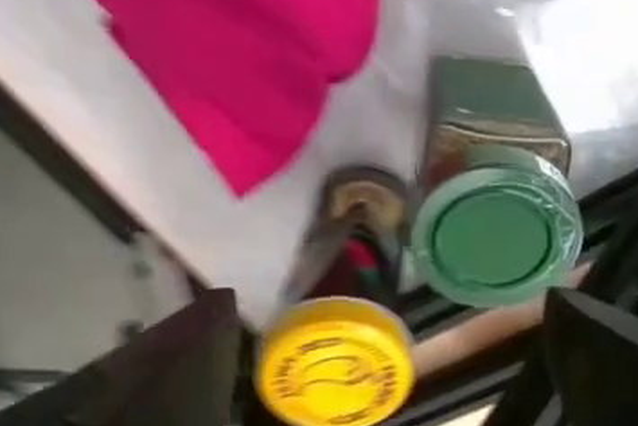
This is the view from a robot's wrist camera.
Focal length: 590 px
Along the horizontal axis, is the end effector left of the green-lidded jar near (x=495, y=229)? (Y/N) Y
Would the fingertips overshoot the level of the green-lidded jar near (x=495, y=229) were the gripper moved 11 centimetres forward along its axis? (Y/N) Y
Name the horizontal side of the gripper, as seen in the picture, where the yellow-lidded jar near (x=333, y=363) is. left
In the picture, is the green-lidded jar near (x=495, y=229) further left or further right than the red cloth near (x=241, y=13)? right
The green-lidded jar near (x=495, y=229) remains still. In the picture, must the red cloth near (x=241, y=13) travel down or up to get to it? down
